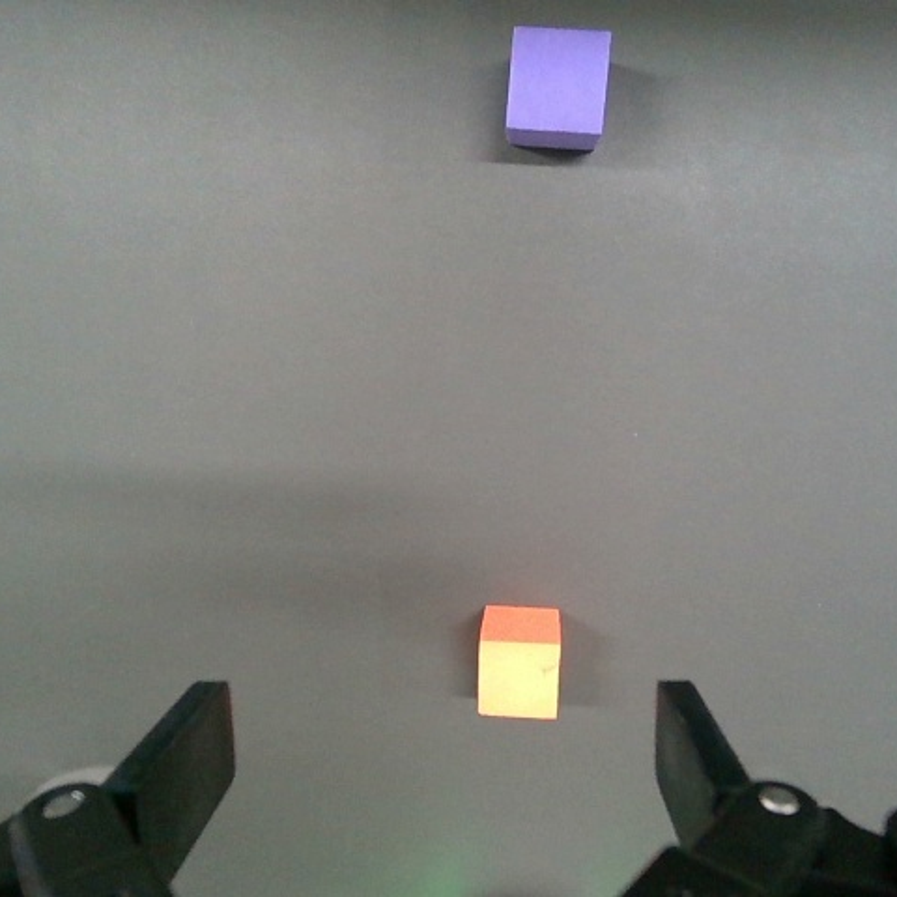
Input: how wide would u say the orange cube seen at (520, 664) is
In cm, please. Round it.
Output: I'd put it at 6 cm.
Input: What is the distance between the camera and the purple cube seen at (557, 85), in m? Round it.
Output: Maybe 0.45 m.
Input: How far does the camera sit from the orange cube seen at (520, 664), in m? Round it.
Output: Approximately 0.54 m.
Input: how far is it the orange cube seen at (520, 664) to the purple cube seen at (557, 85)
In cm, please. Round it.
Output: ~40 cm
